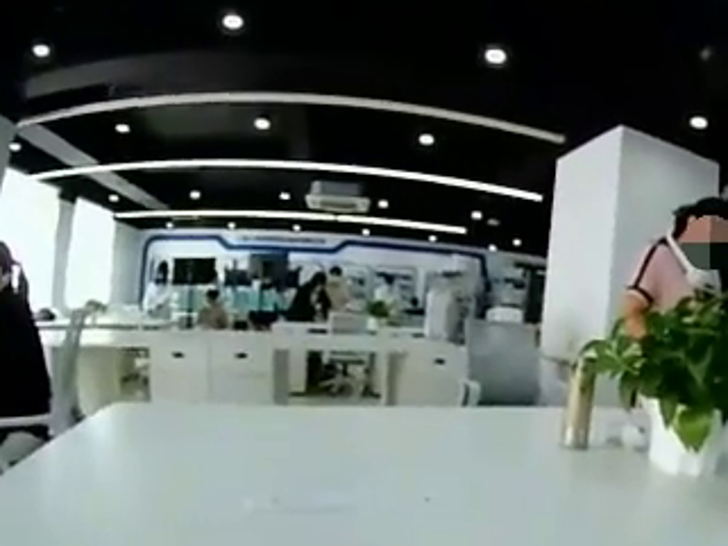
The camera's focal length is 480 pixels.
Of the spot at [295, 148] and the spot at [611, 472], nearest the camera position is the spot at [611, 472].
The camera sees the spot at [268, 413] at a depth of 105.8 cm.
The 3D distance between the spot at [268, 413] and the spot at [611, 472] comes to 74.5 cm.
The range from the camera to the spot at [611, 526] is 46.3 cm.
In this image, the depth of the spot at [178, 472] is roughly 65.5 cm.
